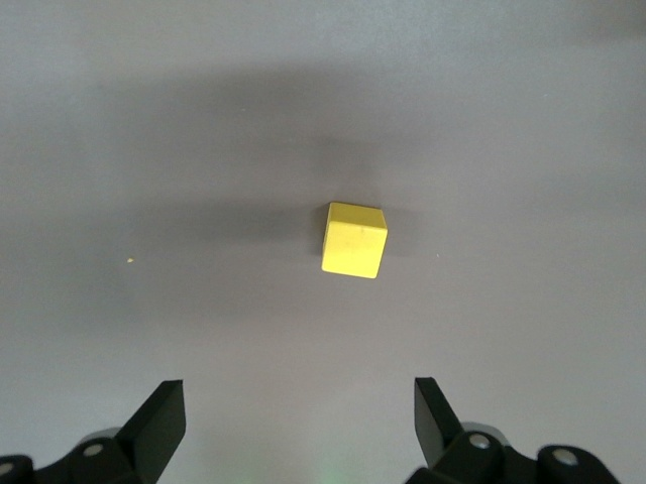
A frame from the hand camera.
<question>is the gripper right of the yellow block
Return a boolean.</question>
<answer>False</answer>
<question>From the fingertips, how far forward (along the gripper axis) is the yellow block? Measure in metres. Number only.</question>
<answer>0.173</answer>
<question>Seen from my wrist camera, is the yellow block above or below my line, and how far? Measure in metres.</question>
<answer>up by 0.050</answer>
